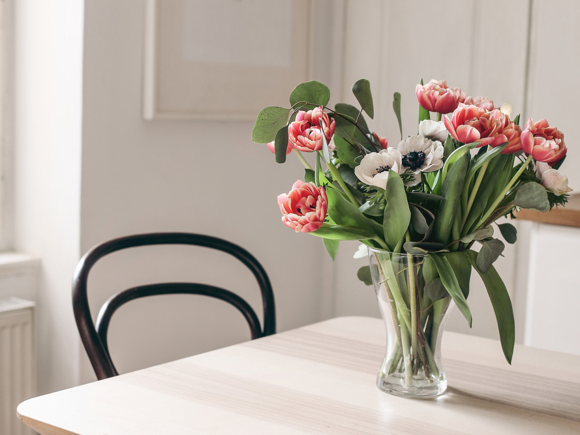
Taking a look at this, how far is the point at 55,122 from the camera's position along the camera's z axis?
1.79m

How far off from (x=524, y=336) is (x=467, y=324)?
1.79 ft

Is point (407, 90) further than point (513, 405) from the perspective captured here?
Yes

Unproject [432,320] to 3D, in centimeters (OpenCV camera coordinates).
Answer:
(19, 14, 86)

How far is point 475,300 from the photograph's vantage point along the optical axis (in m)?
2.34

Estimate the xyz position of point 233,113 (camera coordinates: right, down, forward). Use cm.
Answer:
(-18, -33, 209)

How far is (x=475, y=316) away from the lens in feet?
7.74

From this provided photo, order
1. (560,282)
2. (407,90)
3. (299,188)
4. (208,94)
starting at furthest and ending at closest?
(407,90)
(208,94)
(560,282)
(299,188)

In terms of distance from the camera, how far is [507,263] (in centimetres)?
225

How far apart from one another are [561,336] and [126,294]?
3.60 ft

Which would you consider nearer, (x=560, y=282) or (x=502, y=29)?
(x=560, y=282)

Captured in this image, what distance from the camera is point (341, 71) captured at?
2544 millimetres

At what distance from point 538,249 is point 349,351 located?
0.83 m

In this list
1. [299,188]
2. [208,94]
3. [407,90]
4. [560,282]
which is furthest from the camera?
[407,90]

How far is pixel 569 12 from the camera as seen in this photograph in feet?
6.82

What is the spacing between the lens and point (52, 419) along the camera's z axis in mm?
792

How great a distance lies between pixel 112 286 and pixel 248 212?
59 cm

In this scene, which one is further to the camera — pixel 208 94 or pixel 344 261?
pixel 344 261

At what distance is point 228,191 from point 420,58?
34.6 inches

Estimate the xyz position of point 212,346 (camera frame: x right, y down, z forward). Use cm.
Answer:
(-26, 43, 216)

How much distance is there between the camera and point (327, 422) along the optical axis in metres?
0.79

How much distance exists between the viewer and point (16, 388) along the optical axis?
66.3 inches

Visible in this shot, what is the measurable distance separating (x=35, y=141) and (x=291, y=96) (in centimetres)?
124
